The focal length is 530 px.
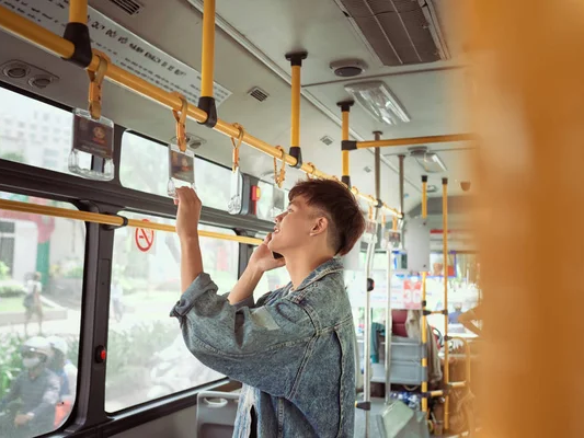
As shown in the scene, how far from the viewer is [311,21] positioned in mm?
2519

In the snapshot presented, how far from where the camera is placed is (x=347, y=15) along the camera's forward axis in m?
2.42

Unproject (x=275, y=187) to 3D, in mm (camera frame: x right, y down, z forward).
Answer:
(-84, -159, 2689)

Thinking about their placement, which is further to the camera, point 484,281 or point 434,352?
point 434,352

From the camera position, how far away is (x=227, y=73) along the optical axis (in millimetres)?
2885

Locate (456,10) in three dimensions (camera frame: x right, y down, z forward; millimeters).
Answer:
(115, -146, 369)

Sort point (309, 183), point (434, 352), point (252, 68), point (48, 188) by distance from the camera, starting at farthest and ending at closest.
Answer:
point (434, 352) > point (252, 68) > point (48, 188) > point (309, 183)

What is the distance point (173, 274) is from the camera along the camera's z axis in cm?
359

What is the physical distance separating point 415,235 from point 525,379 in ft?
20.3

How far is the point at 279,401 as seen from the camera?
1.34 meters

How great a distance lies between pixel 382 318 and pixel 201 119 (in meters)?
5.67

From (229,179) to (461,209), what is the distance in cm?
386

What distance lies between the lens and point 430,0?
7.23 ft

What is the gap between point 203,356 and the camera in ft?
3.80

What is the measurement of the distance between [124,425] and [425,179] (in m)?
4.19

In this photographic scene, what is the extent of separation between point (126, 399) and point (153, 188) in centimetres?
127

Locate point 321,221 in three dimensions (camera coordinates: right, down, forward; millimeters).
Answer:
(88, 8, 1564)

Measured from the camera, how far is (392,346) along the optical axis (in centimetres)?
576

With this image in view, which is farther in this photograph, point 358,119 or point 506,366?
point 358,119

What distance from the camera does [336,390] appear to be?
135 cm

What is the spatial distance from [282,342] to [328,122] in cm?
304

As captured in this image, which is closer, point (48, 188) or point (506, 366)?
point (506, 366)

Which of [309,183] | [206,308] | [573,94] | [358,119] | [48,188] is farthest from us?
[358,119]
